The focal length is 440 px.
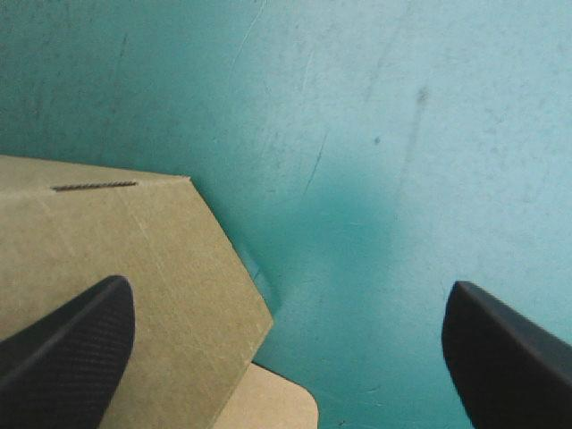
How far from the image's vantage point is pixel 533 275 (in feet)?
0.866

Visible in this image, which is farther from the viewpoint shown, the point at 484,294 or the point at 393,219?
the point at 393,219

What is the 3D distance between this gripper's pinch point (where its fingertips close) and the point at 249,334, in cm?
12.9

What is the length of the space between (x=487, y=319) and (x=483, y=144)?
0.621 feet

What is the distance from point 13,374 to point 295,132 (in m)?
0.222

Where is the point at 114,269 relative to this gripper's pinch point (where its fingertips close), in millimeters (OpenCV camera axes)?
(-65, -4, 44)

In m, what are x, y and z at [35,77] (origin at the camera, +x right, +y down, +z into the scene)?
(-0.167, -0.078, 0.298)

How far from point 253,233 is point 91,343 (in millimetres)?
188

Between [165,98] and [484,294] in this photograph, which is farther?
[165,98]

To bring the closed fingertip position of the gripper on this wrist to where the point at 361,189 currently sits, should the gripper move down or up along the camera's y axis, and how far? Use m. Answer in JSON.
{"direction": "up", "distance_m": 0.035}

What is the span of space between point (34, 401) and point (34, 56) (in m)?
0.282

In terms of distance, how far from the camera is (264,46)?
27.9 cm

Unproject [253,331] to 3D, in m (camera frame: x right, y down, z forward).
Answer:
(-0.018, 0.077, 0.248)

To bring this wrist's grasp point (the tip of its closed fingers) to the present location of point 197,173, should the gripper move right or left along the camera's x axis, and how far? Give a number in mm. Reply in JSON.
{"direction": "left", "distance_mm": 59}

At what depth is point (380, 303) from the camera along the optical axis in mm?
276

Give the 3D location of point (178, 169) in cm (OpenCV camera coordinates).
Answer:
(-7.0, -1.6, 28.9)

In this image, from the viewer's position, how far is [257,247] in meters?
0.285

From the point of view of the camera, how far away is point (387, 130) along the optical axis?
0.891 feet

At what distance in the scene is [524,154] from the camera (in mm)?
262

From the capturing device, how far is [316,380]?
0.283 metres

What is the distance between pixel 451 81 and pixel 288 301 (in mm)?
169

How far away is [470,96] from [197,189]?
0.177 m

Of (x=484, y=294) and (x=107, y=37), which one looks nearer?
(x=484, y=294)

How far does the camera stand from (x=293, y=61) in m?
0.277

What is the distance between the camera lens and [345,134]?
10.82 inches
